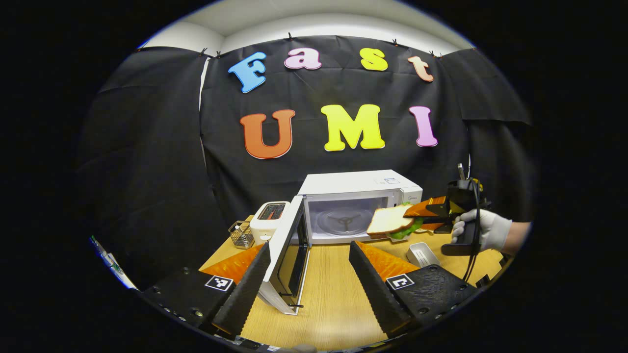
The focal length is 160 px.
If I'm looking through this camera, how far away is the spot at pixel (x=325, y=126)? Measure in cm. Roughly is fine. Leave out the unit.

80

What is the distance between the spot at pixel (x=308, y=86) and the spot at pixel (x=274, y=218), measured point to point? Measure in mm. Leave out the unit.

782

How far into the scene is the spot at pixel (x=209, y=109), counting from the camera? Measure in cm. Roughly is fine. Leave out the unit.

70

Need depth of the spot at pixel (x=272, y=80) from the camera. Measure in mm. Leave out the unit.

714

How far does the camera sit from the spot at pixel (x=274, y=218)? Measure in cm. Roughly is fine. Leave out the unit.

48

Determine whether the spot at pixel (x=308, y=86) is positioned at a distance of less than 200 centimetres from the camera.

Yep.

